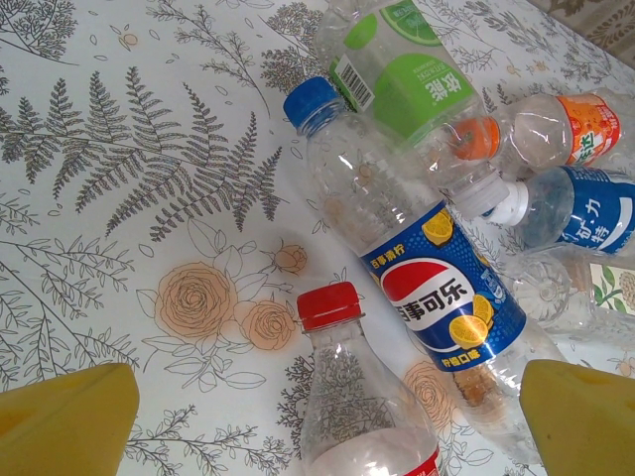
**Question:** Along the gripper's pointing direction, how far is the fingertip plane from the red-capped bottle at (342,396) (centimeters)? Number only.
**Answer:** 5.4

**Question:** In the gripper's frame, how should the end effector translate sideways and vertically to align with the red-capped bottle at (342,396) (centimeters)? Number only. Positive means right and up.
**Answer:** 0.8, -6.5

